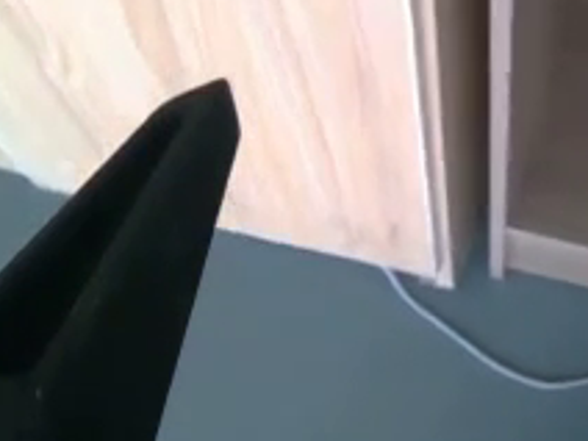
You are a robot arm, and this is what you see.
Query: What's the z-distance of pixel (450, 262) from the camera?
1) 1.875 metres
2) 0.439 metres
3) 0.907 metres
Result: 3
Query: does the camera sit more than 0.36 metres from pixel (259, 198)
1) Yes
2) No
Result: 1
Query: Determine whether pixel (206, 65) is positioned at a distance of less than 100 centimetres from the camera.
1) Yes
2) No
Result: 1
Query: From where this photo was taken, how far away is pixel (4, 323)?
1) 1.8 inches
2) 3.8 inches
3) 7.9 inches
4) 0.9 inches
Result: 2
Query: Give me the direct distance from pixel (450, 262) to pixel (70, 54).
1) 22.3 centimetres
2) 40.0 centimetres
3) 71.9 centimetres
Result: 2
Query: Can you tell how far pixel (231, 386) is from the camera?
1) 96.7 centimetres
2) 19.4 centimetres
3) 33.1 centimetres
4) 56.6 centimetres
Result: 1
